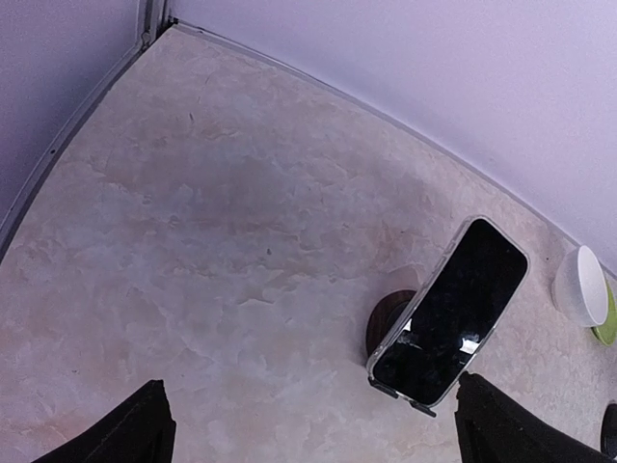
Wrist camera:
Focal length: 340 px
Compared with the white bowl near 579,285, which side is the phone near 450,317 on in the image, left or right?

left

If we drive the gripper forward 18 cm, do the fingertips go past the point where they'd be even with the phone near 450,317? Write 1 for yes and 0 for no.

1

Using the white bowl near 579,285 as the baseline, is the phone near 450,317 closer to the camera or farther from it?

closer

